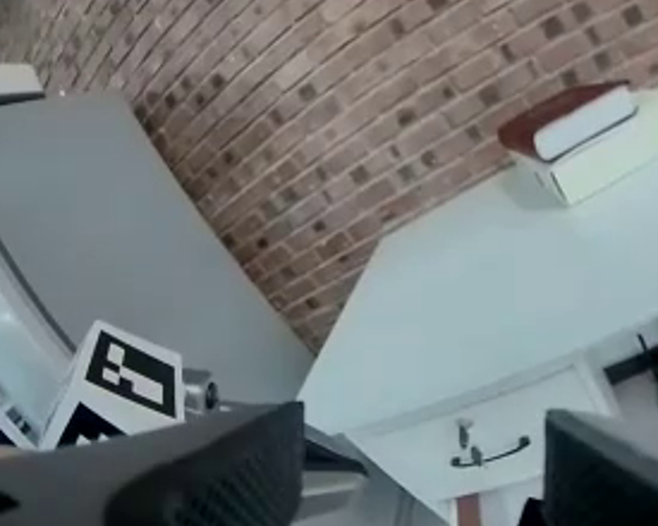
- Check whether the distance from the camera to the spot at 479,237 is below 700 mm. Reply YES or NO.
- YES
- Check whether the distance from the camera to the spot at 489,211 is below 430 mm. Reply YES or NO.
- NO
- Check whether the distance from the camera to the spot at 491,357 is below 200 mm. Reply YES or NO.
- NO
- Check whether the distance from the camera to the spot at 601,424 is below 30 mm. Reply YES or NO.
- NO
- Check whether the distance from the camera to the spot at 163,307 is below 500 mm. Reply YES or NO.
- NO
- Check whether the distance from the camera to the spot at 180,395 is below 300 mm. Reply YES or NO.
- YES
